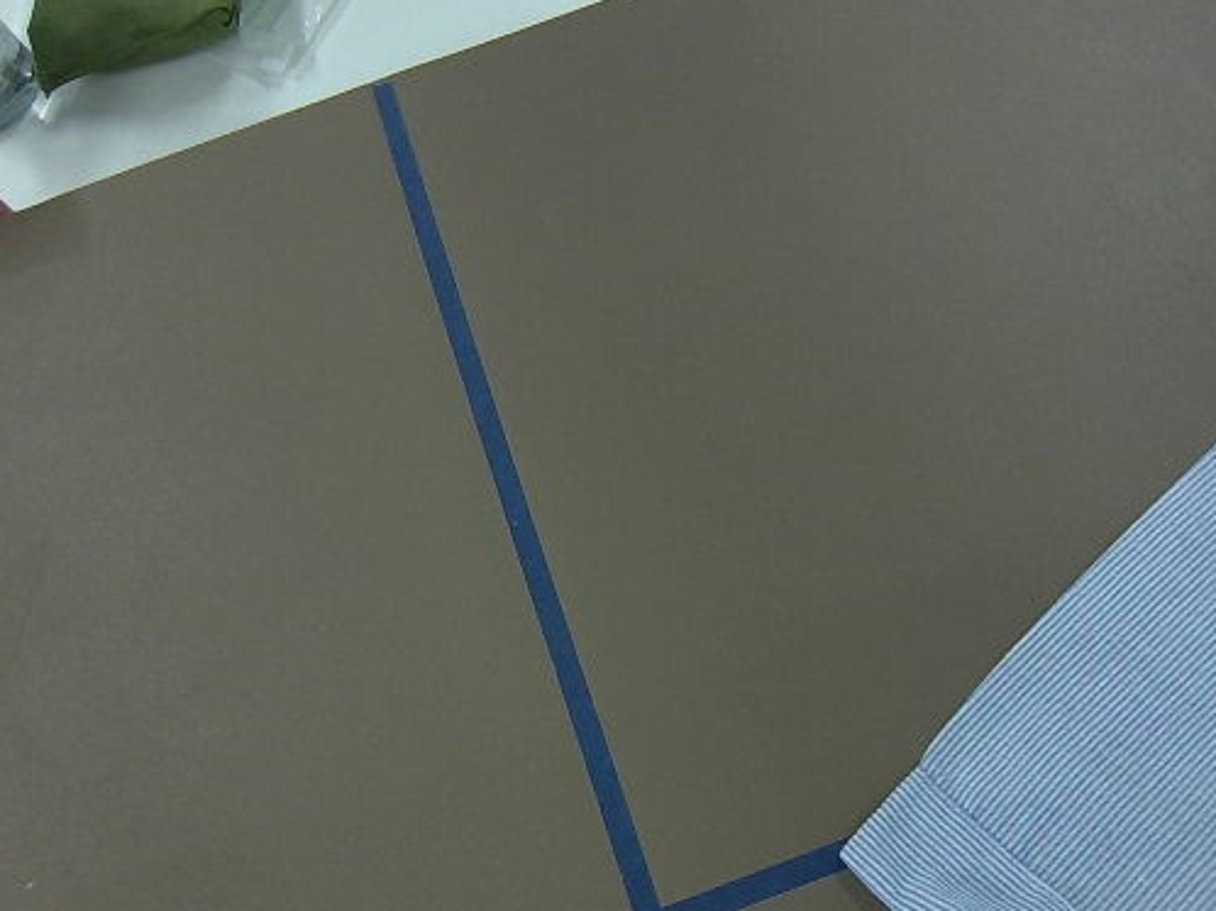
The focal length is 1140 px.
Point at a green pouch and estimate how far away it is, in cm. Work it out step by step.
Pixel: (98, 20)
Edge pixels: (30, 30), (233, 30)
Size in pixels = 233 − 30 = 203 px
Real size ≈ 11.1 cm
Depth = focal length × real size / size in pixels = 1140 × 11.1 / 203 = 62.3 cm
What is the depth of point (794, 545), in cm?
44.0
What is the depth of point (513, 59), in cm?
52.2
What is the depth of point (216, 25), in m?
0.637
